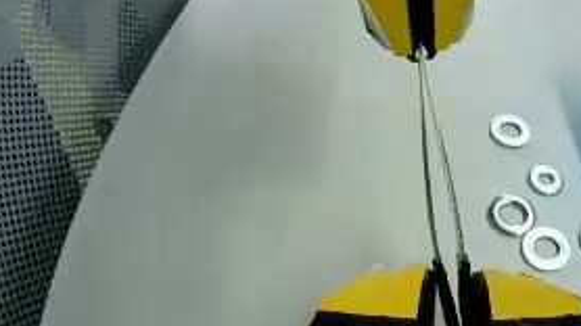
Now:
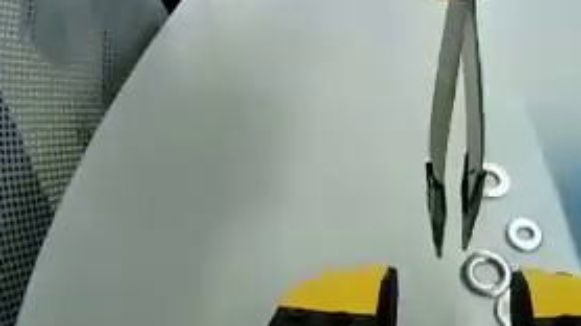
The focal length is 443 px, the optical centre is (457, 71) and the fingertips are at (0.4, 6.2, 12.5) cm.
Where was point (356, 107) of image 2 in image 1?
[382, 71]
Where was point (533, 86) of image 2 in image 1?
[548, 47]
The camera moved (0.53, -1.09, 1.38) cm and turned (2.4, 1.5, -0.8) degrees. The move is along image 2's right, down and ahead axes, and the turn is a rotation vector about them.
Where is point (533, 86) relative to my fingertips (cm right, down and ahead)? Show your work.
In image 1: (548, 47)
Lens distortion: small
Corrected for the turn = (548, 47) rotated by (-2.4, -1.5, 0.8) degrees = (536, 67)
Parallax in y = 67 - 86 = -19 px
Pixels from centre = 67 - 71 = -4 px
Depth = (focal length · move down - pixels from centre · move ahead) / parallax = (443 · (-1.09) - (-4) · 1.38) / (-19) = (-482.87 - (-5.52)) / (-19) = -477.35 / (-19) = 25.1 cm
Right of the camera = (x - centre x) · depth / focal length = (533 - 457) · 25.1 / 443 = 4.3 cm
Down from the camera = (y - centre y) · depth / focal length = (86 - 71) · 25.1 / 443 = 0.8 cm
From the fingertips = (right, down, depth) - fingertips = (4.3, 0.8, 25.1) - (0.4, 6.2, 12.5) = (3.9, -5.4, 12.6) cm
Between the fingers? no
